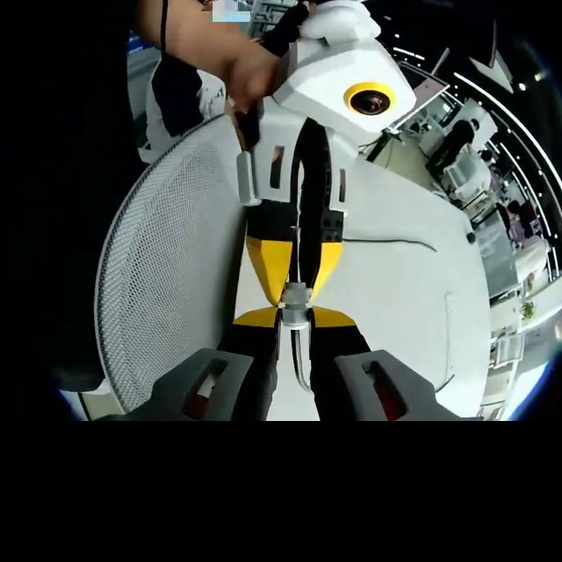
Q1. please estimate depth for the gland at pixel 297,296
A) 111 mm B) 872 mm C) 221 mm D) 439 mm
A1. A

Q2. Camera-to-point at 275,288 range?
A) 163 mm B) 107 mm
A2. B

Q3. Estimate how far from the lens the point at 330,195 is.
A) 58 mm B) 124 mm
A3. B

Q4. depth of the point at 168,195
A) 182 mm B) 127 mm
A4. A

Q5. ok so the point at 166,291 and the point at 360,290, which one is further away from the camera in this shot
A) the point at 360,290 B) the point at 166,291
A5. A

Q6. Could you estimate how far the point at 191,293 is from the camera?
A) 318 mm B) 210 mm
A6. B

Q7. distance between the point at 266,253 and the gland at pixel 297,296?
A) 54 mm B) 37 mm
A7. B

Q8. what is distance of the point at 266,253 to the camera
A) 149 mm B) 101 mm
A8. B

